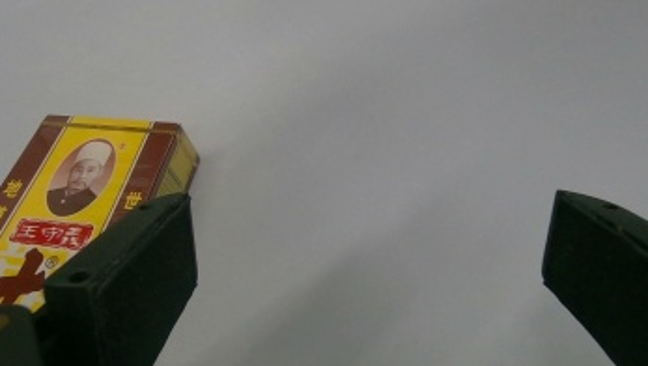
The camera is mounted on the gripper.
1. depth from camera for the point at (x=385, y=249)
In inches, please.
5.8
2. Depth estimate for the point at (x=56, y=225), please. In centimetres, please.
13.6
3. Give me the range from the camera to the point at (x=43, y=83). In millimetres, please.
208
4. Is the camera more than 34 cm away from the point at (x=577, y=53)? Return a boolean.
False
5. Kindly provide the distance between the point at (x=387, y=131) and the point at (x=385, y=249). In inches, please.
2.1
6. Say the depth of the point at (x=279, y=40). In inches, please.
8.3
